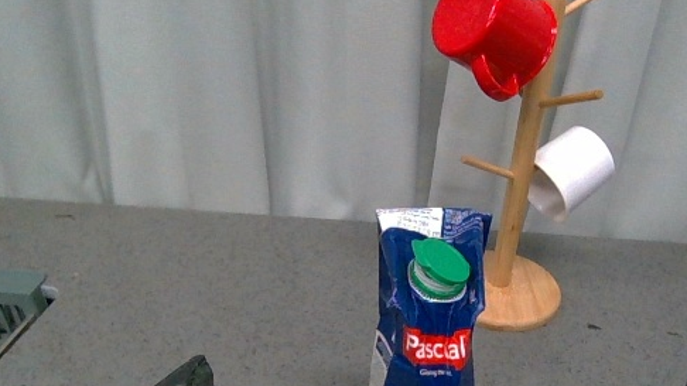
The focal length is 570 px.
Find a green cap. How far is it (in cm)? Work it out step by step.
Location: (438, 272)
Edge pixels: (411, 266), (470, 272)
Apparent span = √((470 - 411)² + (272 - 266)²) = 59 px
Actual span ≈ 3.1 cm
Distance from the camera = focal length × actual span / apparent span = 570 × 3.1 / 59 = 29.9 cm
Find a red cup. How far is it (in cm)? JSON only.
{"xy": [495, 28], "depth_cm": 39.1}
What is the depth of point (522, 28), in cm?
40.4
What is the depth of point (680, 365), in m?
0.530
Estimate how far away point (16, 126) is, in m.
0.668
